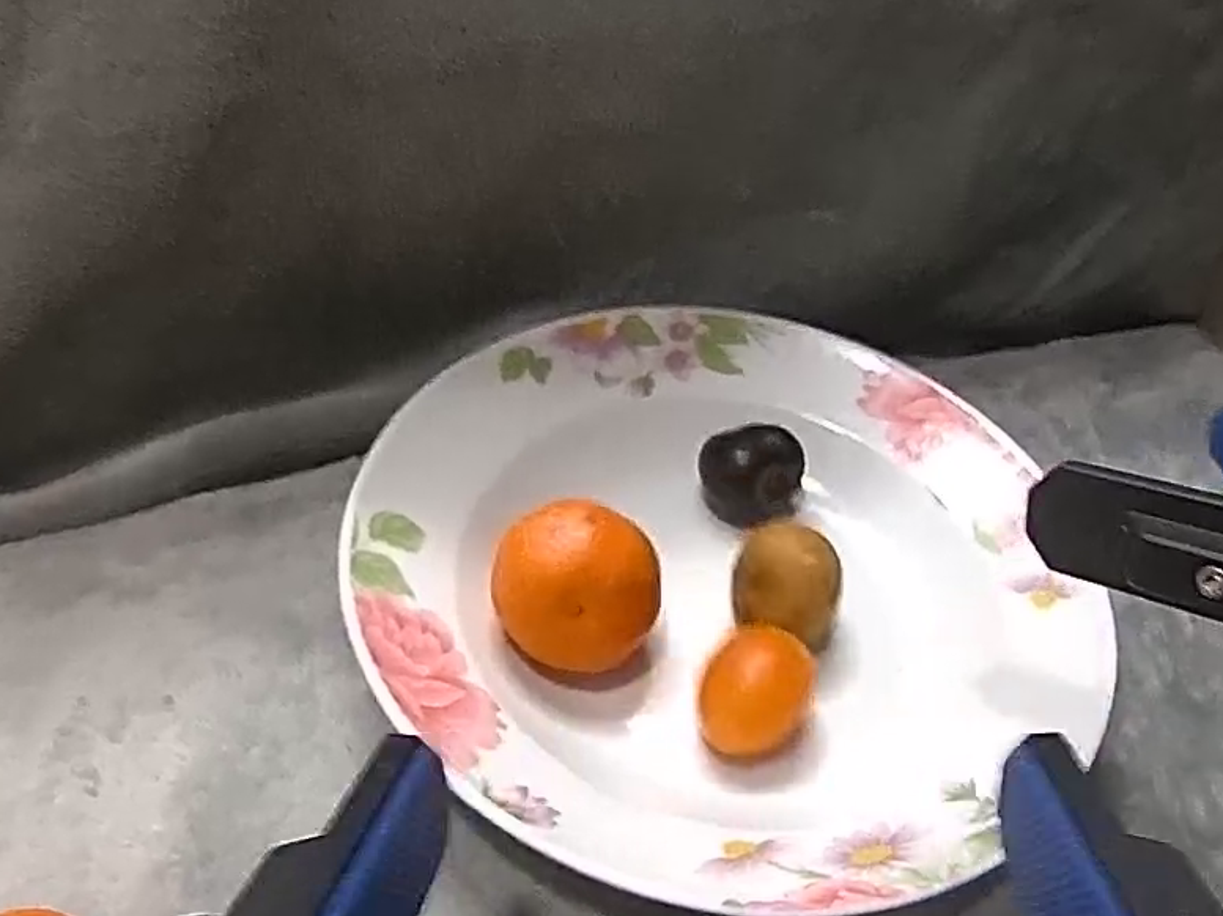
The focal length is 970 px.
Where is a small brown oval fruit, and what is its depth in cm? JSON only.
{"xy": [783, 567], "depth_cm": 21.4}
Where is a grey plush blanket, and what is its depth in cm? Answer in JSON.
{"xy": [21, 114], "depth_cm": 15.6}
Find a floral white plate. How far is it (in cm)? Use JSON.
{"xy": [957, 653], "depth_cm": 22.9}
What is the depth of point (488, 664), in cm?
19.9
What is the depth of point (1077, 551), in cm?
15.4
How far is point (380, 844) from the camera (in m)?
0.092
